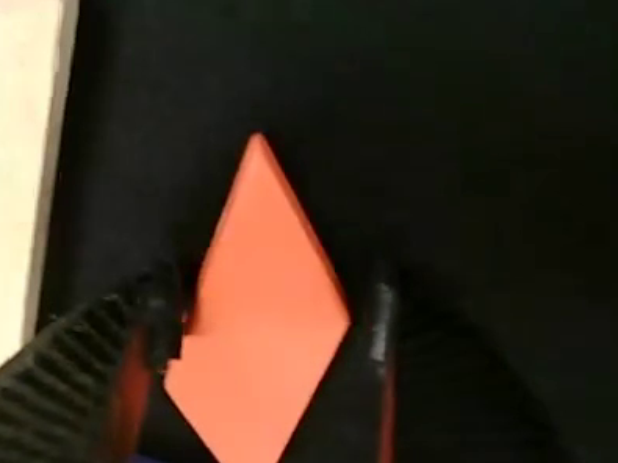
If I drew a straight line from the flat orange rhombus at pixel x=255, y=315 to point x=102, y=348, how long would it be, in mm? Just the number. 26
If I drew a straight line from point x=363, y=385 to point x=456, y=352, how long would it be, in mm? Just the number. 33
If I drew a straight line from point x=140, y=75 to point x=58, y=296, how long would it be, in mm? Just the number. 43
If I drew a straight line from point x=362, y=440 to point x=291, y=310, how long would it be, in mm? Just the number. 38
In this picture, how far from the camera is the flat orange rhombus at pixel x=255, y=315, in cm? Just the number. 11.5
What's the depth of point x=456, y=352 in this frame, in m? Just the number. 0.102
